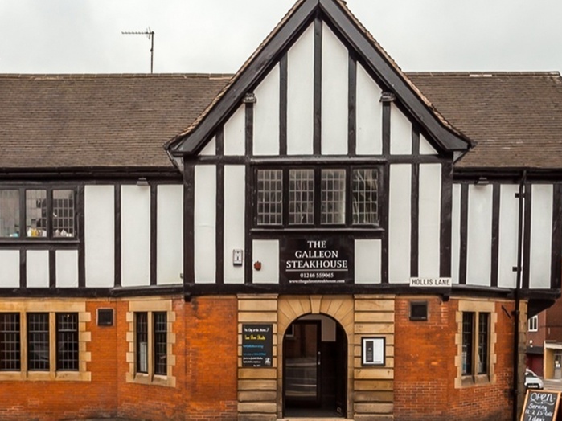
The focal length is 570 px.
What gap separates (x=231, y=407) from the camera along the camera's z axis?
1259cm

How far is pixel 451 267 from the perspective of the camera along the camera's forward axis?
527 inches

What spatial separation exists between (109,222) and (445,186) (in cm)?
812

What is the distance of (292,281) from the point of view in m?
12.6

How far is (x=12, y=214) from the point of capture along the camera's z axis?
14012 mm

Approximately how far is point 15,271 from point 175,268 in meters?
4.05

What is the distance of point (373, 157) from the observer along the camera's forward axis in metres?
12.7

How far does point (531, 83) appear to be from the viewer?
17.3 metres

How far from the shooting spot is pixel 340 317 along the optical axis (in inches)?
504

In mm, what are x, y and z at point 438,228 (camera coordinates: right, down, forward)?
(3504, 403, 12735)

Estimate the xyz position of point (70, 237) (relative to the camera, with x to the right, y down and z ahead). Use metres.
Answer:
(-5.30, 0.68, 14.04)

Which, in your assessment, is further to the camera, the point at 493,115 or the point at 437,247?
the point at 493,115

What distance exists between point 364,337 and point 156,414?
5.33 m

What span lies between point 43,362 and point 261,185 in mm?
7272

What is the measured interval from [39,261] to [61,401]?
355cm

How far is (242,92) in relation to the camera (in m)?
12.6

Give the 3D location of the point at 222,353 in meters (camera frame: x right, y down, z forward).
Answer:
(-1.32, 3.22, 12.65)

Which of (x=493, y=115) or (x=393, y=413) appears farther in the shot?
(x=493, y=115)

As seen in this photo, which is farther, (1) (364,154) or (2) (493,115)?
(2) (493,115)

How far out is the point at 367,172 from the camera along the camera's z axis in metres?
12.8

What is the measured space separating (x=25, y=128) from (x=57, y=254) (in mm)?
3770
